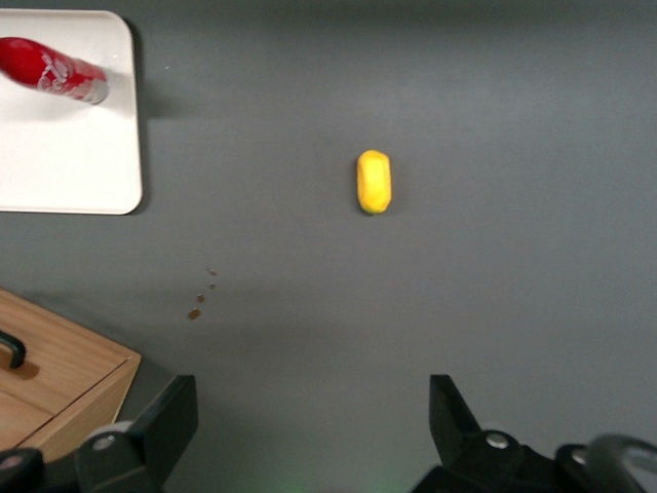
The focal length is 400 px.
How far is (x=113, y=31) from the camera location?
0.527 m

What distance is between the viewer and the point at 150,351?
2.022ft

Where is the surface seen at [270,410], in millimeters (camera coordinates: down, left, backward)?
(261, 100, -629)

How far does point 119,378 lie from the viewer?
554mm

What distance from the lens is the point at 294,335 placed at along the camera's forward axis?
0.603 m

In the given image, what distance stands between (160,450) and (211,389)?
22.01 inches

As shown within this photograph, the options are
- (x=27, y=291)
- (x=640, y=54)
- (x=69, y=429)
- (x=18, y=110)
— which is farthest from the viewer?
(x=27, y=291)

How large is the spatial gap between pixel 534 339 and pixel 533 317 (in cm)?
3.5

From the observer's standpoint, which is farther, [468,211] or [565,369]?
[565,369]

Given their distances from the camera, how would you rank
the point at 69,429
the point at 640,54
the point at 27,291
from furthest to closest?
the point at 27,291
the point at 640,54
the point at 69,429

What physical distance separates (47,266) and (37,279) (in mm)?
28

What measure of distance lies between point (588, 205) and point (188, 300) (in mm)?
599

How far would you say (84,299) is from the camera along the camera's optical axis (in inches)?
23.74

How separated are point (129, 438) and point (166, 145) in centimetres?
52.5

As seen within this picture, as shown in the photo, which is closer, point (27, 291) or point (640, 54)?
point (640, 54)

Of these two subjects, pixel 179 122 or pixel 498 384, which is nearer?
pixel 179 122

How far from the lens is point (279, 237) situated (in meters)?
0.576

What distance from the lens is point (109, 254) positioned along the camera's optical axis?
1.930ft

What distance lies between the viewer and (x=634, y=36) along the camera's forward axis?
1.680 feet

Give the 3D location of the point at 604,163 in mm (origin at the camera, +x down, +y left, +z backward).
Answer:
(-115, -375, -543)

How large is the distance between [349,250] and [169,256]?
0.266 m

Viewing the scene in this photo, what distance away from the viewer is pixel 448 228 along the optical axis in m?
0.566

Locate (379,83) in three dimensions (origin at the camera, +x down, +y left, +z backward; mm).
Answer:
(-220, -62, -531)
